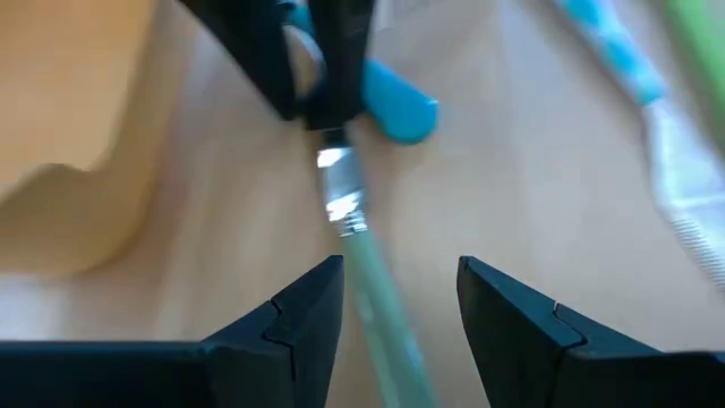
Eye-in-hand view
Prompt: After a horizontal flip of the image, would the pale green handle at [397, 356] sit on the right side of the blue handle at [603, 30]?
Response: Yes.

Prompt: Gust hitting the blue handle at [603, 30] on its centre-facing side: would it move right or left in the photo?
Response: Right.

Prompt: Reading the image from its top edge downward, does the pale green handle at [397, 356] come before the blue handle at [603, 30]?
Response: No.

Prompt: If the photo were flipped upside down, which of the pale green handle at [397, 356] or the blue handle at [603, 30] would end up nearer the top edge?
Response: The pale green handle.

